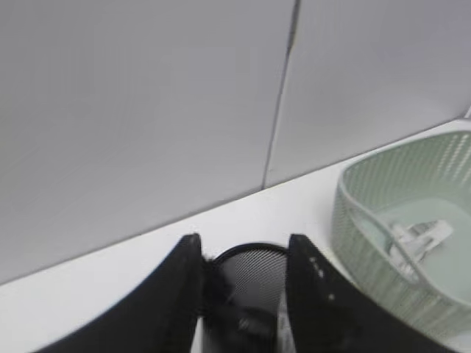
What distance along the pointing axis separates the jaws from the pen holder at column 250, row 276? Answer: That'd be 3.7 inches.
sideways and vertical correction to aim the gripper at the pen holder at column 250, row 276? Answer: The move is 0.3 inches to the right and 3.0 inches down.
